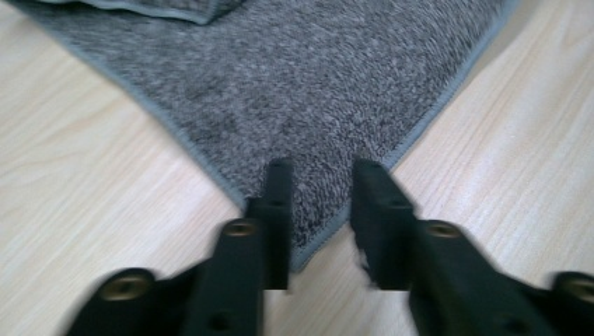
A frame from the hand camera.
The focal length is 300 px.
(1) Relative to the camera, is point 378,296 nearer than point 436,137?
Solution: Yes
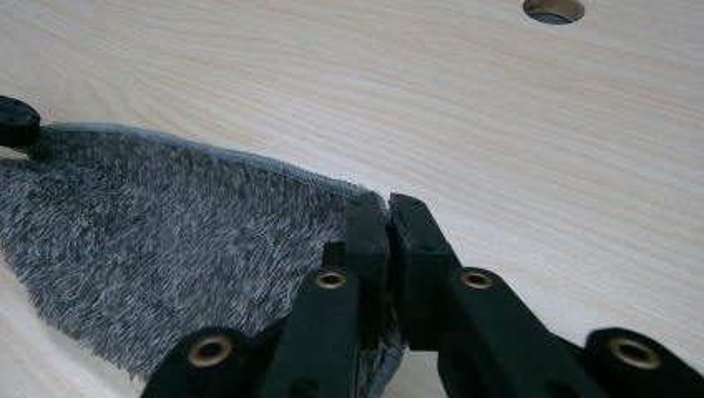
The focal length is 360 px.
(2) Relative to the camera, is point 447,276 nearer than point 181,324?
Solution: Yes
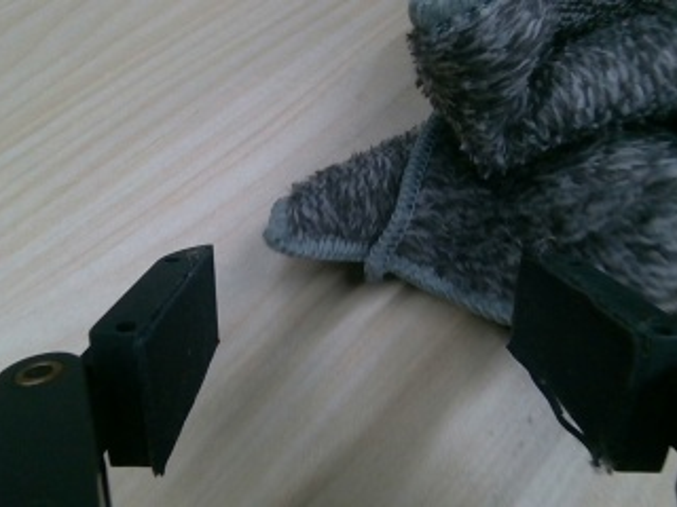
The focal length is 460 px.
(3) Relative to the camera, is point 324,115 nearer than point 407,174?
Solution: No
